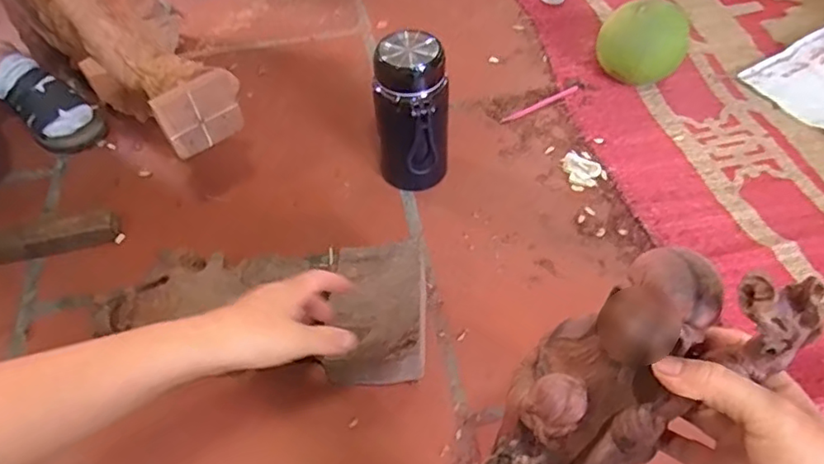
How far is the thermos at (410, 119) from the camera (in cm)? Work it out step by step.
Edge pixels: (410, 29), (410, 191)
Real size across the view ≈ 21.6 cm
Size in pixels = 191 − 29 = 162 px
Focal length ≈ 590 px
Distance from the camera = focal length × real size ÷ size in pixels = 590 × 21.6 ÷ 162 = 78.7 cm
